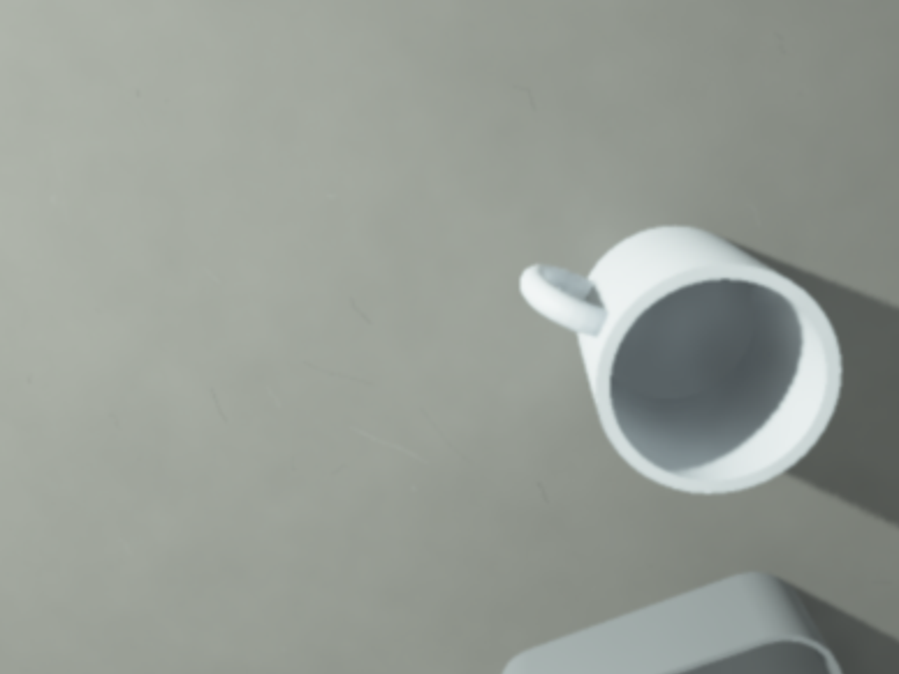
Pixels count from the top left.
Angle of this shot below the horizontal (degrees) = 76 deg
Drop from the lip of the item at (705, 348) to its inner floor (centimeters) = 9.0 cm
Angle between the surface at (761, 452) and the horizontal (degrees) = 90 deg
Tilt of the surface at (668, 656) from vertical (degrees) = 0 deg
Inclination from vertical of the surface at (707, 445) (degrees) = 0 deg
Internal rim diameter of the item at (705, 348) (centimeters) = 6.7 cm
